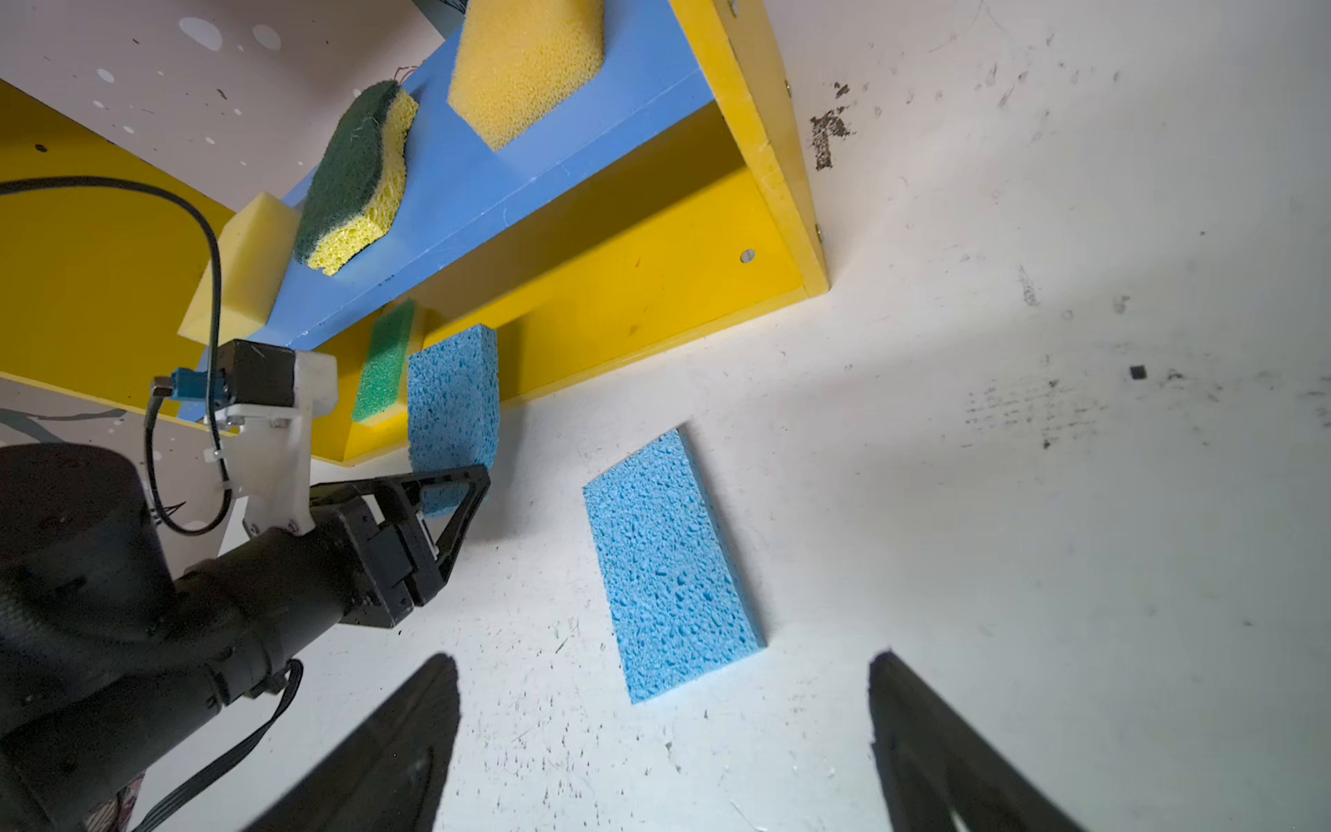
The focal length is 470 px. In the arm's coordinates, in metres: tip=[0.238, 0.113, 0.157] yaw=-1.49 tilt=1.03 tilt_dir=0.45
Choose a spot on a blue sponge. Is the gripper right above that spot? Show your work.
Blue sponge: pixel (686, 628)
Going straight down, the gripper lands at: (833, 663)
Error right in the image ~ -0.067 m
Error up in the image ~ 0.015 m
Image right, in the arm's axes = (cos(yaw), sin(yaw)) = (cos(-1.49), sin(-1.49)) = (0.081, -0.997)
Image up, in the arm's axes = (-sin(yaw), cos(yaw)) = (0.997, 0.081)
Move = error right * image right + error up * image up = -0.067 * (0.081, -0.997) + 0.015 * (0.997, 0.081) = (0.010, 0.068) m
Target = tip + move = (0.238, 0.113) + (0.010, 0.068) = (0.248, 0.181) m
Distance to move = sqrt(0.010**2 + 0.068**2) = 0.069 m
Lined up (within 0.02 m)? 0.069 >= 0.02, so no
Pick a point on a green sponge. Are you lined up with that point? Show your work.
Green sponge: pixel (358, 183)
Going straight down, the gripper lands at: (833, 663)
Error right in the image ~ -0.180 m
Error up in the image ~ 0.223 m
Image right, in the arm's axes = (cos(yaw), sin(yaw)) = (cos(-1.49), sin(-1.49)) = (0.081, -0.997)
Image up, in the arm's axes = (-sin(yaw), cos(yaw)) = (0.997, 0.081)
Move = error right * image right + error up * image up = -0.180 * (0.081, -0.997) + 0.223 * (0.997, 0.081) = (0.208, 0.198) m
Target = tip + move = (0.238, 0.113) + (0.208, 0.198) = (0.446, 0.311) m
Distance to move = sqrt(0.208**2 + 0.198**2) = 0.287 m
Lined up (within 0.02 m)? 0.287 >= 0.02, so no
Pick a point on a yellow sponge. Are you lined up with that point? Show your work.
Yellow sponge: pixel (534, 44)
Going straight down, the gripper lands at: (833, 663)
Error right in the image ~ -0.046 m
Error up in the image ~ 0.216 m
Image right, in the arm's axes = (cos(yaw), sin(yaw)) = (cos(-1.49), sin(-1.49)) = (0.081, -0.997)
Image up, in the arm's axes = (-sin(yaw), cos(yaw)) = (0.997, 0.081)
Move = error right * image right + error up * image up = -0.046 * (0.081, -0.997) + 0.216 * (0.997, 0.081) = (0.212, 0.063) m
Target = tip + move = (0.238, 0.113) + (0.212, 0.063) = (0.450, 0.176) m
Distance to move = sqrt(0.212**2 + 0.063**2) = 0.221 m
Lined up (within 0.02 m)? 0.221 >= 0.02, so no
